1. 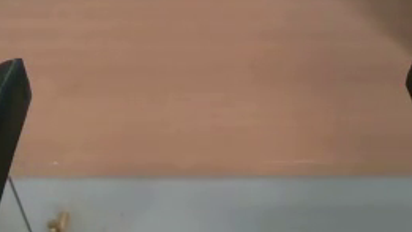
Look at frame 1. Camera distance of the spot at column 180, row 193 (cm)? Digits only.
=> 42.2
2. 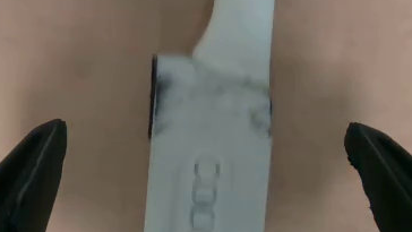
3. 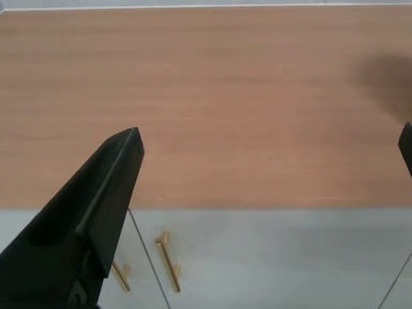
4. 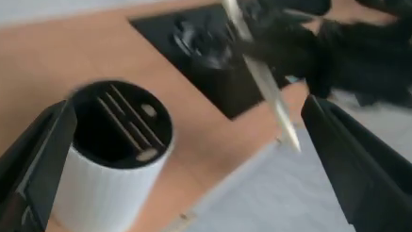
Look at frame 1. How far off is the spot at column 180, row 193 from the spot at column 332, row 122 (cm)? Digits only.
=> 14.2
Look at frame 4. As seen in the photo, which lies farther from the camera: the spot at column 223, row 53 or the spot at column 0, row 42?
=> spot at column 223, row 53
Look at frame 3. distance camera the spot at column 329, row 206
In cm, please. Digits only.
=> 38.3
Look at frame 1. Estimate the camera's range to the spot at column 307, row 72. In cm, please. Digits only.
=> 48.6
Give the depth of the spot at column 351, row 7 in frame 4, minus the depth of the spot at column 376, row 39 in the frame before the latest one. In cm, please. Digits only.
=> 95.8
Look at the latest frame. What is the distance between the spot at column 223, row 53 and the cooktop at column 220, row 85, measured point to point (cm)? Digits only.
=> 12.4
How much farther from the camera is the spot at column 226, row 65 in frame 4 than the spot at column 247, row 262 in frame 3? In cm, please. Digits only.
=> 37.5
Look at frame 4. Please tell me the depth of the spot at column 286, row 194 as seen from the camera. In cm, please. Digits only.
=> 181.9
